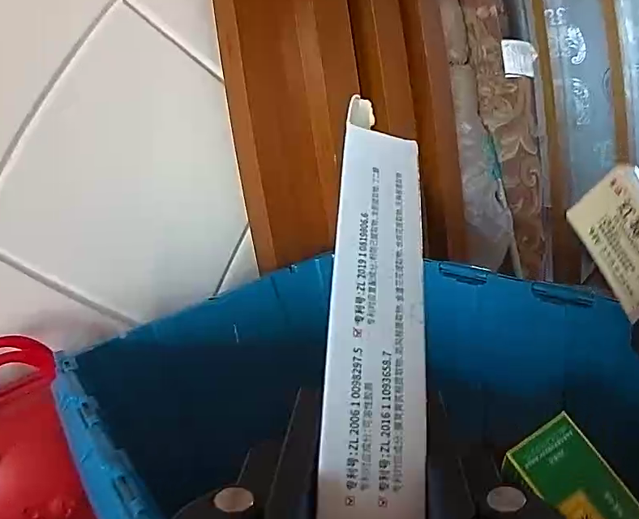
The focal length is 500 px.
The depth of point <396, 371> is 10.2 centimeters.
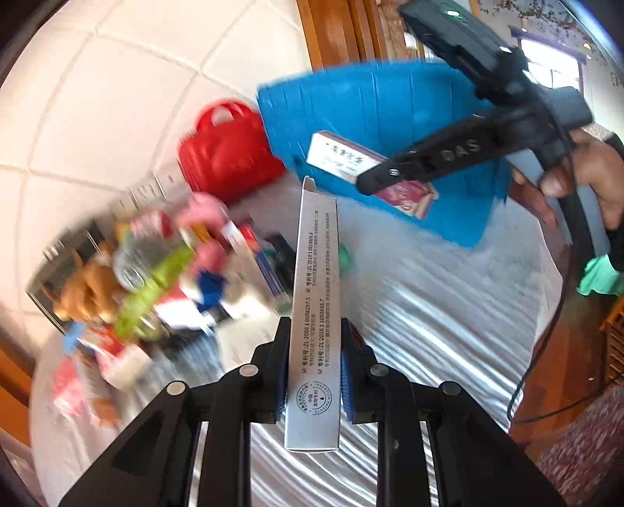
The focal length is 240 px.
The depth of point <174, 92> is 48.0 centimeters.
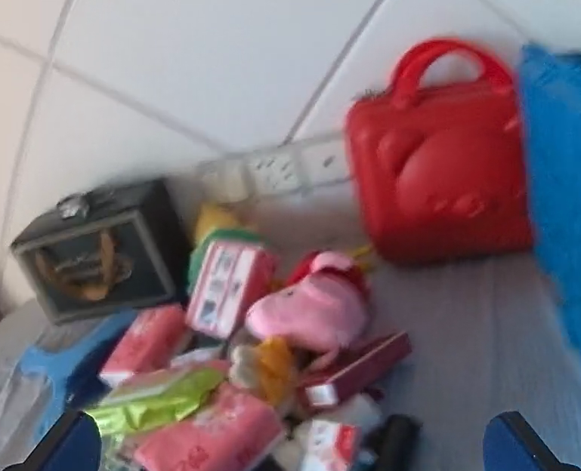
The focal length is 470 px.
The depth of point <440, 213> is 56.1 centimeters.
